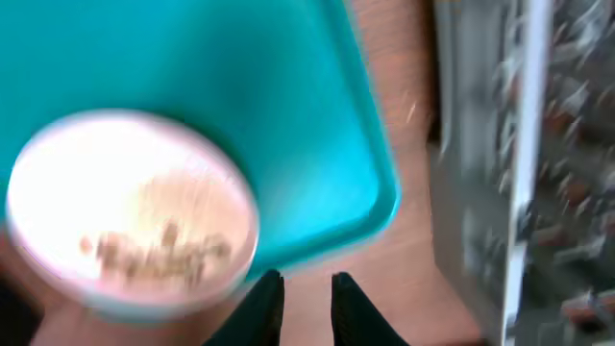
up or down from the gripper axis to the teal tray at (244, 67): up
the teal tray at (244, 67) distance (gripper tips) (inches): 6.6
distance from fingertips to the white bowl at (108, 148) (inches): 8.3
